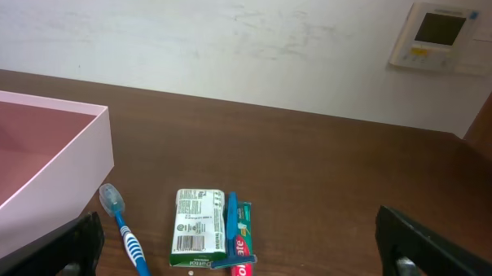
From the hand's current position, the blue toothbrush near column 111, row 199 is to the left.
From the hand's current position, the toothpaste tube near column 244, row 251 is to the right.
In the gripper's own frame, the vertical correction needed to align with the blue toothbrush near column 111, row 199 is 12 centimetres down.
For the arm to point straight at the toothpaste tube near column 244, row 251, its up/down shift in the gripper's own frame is 14 centimetres down.
